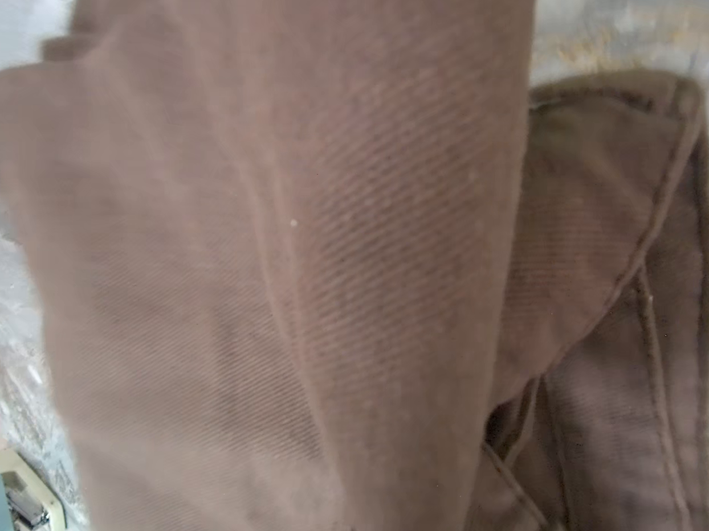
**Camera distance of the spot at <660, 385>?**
Around 10.5cm.

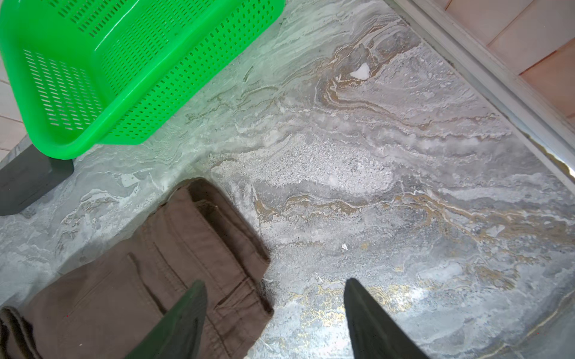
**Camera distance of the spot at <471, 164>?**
Around 20.5cm.

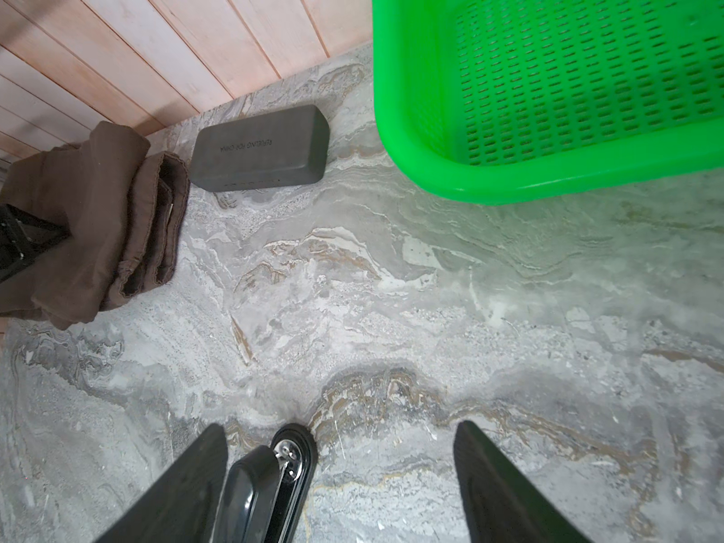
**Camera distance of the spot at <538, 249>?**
Around 22.0cm.

